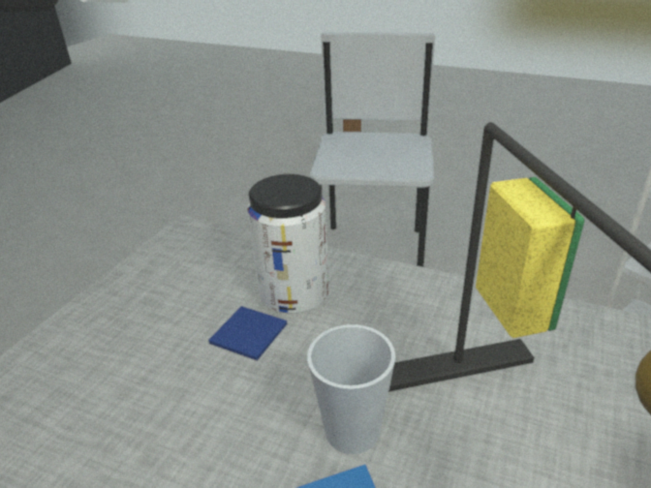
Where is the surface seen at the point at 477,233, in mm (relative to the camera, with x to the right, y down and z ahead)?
(133, -9, 465)

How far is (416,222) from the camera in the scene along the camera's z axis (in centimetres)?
238.1

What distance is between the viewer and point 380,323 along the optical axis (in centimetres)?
62.7

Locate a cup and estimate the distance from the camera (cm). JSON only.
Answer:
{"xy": [352, 366], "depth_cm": 50.0}

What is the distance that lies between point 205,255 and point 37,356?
0.238 metres

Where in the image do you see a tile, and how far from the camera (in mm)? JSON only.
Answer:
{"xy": [248, 332], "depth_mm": 616}

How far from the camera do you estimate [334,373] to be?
49.8 cm

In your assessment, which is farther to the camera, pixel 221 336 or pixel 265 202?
pixel 221 336

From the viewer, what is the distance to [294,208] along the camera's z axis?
568 millimetres

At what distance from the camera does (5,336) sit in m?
1.960

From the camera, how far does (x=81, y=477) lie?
48.2 cm

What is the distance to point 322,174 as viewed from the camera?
1898mm

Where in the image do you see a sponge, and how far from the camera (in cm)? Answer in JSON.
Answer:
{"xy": [527, 255], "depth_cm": 33.2}

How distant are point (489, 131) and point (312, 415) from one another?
0.310 metres

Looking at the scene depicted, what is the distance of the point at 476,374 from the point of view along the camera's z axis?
0.553 meters

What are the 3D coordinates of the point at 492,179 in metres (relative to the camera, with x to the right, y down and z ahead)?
(0.882, -0.340, 2.803)

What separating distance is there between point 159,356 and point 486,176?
39.6 centimetres

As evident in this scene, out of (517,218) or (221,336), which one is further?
(221,336)

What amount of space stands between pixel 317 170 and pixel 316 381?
1.530 meters
